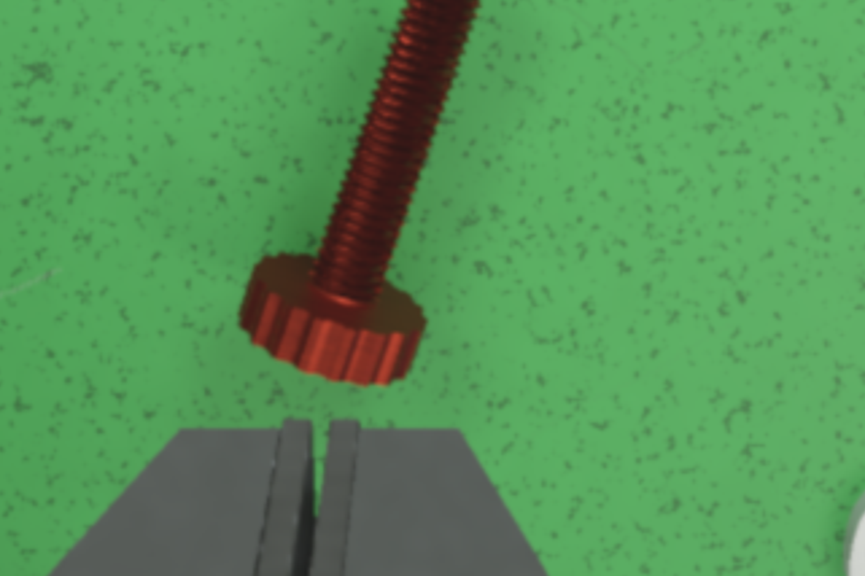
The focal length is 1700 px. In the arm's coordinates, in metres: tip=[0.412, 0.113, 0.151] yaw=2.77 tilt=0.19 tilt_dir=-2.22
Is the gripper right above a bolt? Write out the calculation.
Bolt: at (346, 286)
Spot straight below the gripper: (342, 226)
Offset right in the picture ~ 0.000 m
Offset up in the picture ~ -0.006 m
Picture right, in the arm's axes = (cos(yaw), sin(yaw)) = (cos(2.77), sin(2.77)) = (-0.932, 0.363)
Picture up, in the arm's axes = (-sin(yaw), cos(yaw)) = (-0.363, -0.932)
Move = offset right * picture right + offset up * picture up = 0.000 * (-0.932, 0.363) + (-0.006) * (-0.363, -0.932) = (0.002, 0.006) m
New position = tip + move = (0.412, 0.113) + (0.002, 0.006) = (0.414, 0.119) m
Distance to move = sqrt(0.002**2 + 0.006**2) = 0.006 m
Lined up (within 0.02 m)? 0.006 < 0.02, so yes
